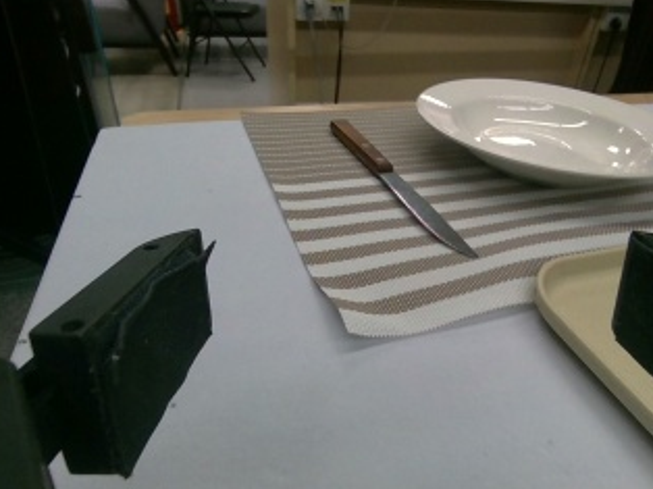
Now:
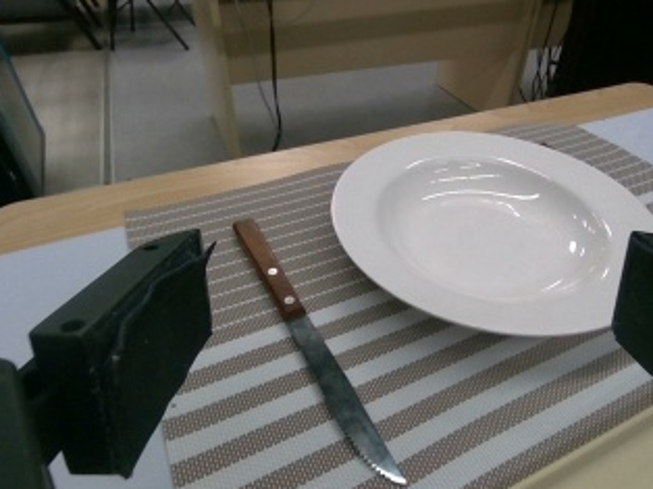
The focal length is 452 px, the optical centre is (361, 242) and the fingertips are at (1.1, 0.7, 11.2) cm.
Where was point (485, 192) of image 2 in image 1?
[543, 124]
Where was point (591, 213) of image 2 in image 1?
[636, 132]
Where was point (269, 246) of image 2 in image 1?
[360, 133]
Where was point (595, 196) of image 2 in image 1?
[639, 125]
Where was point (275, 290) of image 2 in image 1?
[367, 154]
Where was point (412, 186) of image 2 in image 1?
[482, 111]
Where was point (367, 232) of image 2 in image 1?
[446, 121]
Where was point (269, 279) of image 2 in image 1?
[362, 149]
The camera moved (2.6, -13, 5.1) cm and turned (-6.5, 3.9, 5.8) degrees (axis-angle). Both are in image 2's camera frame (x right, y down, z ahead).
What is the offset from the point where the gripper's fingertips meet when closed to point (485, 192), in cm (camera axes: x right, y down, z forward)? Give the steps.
Match in image 1: (543, 124)
Lens distortion: small
With the camera's turn undone = (543, 124) rotated by (6.5, -3.9, -5.8) degrees = (499, 54)
Shift in y = 54 − 192 = -138 px
Pixels from centre = 54 − 242 = -188 px
Depth = (focal length × move down − pixels from centre × move ahead) / shift = (452 × (-13) − (-188) × 5.1) / (-138) = (-5876 − (-958.8)) / (-138) = -4917.2 / (-138) = 35.6 cm
Right of the camera = (x − centre x) × depth / focal length = (485 − 361) × 35.6 / 452 = 9.8 cm
Down from the camera = (y − centre y) × depth / focal length = (192 − 242) × 35.6 / 452 = -3.9 cm
Offset = (right, down, depth) − fingertips = (9.8, -3.9, 35.6) − (1.1, 0.7, 11.2) = (8.7, -4.6, 24.4) cm
Between the fingers? no
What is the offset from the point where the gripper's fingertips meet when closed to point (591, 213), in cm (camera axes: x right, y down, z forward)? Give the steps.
Match in image 1: (636, 132)
Lens distortion: small
With the camera's turn undone = (636, 132) rotated by (6.5, -3.9, -5.8) degrees = (590, 55)
Shift in y = 55 − 213 = -158 px
Pixels from centre = 55 − 242 = -187 px
Depth = (focal length × move down − pixels from centre × move ahead) / shift = (452 × (-13) − (-187) × 5.1) / (-158) = (-5876 − (-953.7)) / (-158) = -4922.3 / (-158) = 31.2 cm
Right of the camera = (x − centre x) × depth / focal length = (591 − 361) × 31.2 / 452 = 15.9 cm
Down from the camera = (y − centre y) × depth / focal length = (213 − 242) × 31.2 / 452 = -2.0 cm
Offset = (right, down, depth) − fingertips = (15.9, -2.0, 31.2) − (1.1, 0.7, 11.2) = (14.8, -2.7, 20.0) cm
Between the fingers? no
